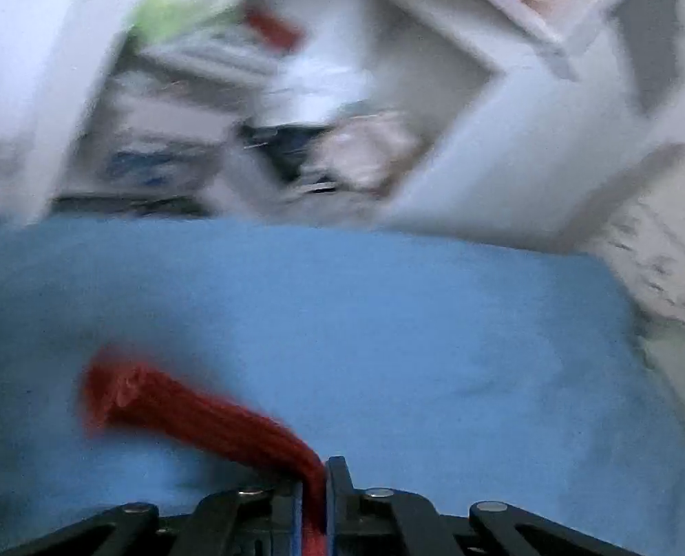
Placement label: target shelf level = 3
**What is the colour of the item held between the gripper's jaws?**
Dark red

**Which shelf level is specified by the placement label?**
The placement label specifies shelf level 3.

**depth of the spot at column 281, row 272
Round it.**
~13 inches

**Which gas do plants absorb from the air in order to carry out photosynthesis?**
Plants absorb carbon dioxide from the air for photosynthesis.

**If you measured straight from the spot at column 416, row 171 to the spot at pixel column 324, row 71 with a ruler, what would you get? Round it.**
~11 inches

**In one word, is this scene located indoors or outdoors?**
Indoors

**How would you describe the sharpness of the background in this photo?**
Blurry and indistinct

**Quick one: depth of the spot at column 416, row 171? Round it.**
~34 inches

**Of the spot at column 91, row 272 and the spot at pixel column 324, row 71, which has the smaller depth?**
the spot at column 91, row 272

